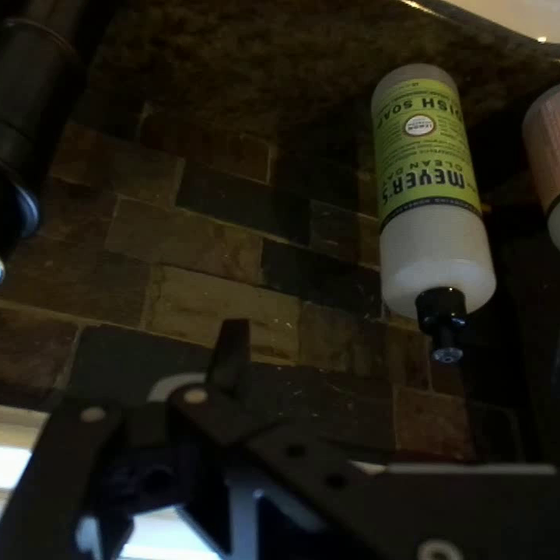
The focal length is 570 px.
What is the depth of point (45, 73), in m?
0.26
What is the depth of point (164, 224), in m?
0.38
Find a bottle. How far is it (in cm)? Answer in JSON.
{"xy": [435, 265], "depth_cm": 30.3}
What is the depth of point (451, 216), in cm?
31.5
